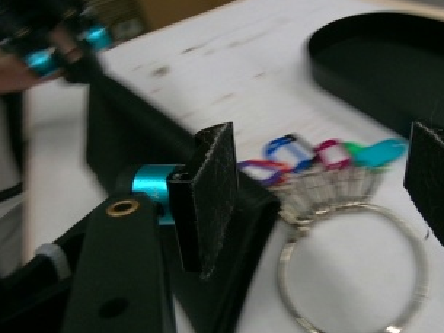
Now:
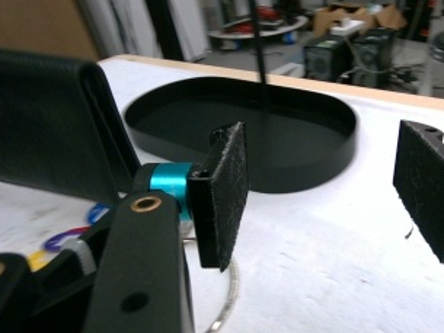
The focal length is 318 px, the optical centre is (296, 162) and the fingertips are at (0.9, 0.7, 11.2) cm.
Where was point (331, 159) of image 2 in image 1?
out of view
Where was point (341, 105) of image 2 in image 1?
out of view
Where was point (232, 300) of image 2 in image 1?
[422, 299]
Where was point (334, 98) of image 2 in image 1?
out of view
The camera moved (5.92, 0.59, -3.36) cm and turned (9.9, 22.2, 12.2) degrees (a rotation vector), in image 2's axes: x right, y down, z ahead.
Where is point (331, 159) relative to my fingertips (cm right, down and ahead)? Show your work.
Same point in image 1: out of view, so can't triangulate
Estimated depth ≈ 27.8 cm
Right of the camera = (x - centre x) * depth / focal length = (331 - 296) * 27.8 / 318 = 3.1 cm
Down from the camera = (y - centre y) * depth / focal length = (159 - 162) * 27.8 / 318 = -0.3 cm
From the fingertips = (right, down, depth) - fingertips = (3.1, -0.3, 27.8) - (0.9, 0.7, 11.2) = (2.2, -1.0, 16.6) cm
Between the fingers? no
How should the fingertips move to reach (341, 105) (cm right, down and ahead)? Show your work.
Same point in image 1: out of view, so can't triangulate
Estimated depth ≈ 35.6 cm
Right of the camera = (x - centre x) * depth / focal length = (341 - 296) * 35.6 / 318 = 5.0 cm
Down from the camera = (y - centre y) * depth / focal length = (105 - 162) * 35.6 / 318 = -6.4 cm
From the fingertips = (right, down, depth) - fingertips = (5.0, -6.4, 35.6) - (0.9, 0.7, 11.2) = (4.1, -7.1, 24.4) cm
Between the fingers? no
